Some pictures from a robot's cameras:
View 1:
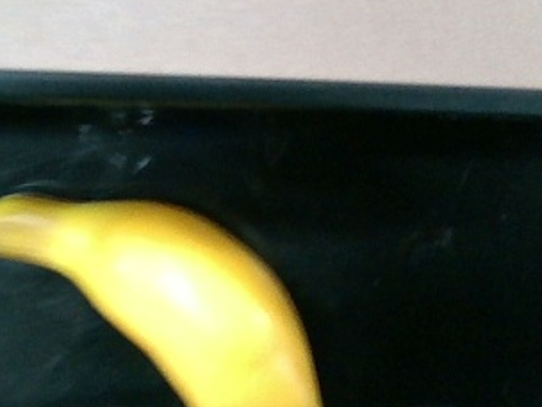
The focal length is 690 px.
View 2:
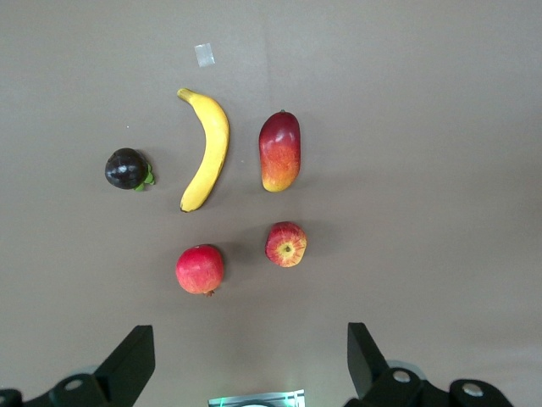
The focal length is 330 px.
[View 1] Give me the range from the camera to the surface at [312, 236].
21.0 centimetres
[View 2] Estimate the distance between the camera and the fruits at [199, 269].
51.7 centimetres
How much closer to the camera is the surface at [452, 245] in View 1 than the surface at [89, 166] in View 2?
31.2 centimetres
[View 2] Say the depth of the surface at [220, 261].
54.9 centimetres
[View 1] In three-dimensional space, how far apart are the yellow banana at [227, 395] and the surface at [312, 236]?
5.6 centimetres
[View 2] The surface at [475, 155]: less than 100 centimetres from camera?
yes
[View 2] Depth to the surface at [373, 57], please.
49.5 centimetres
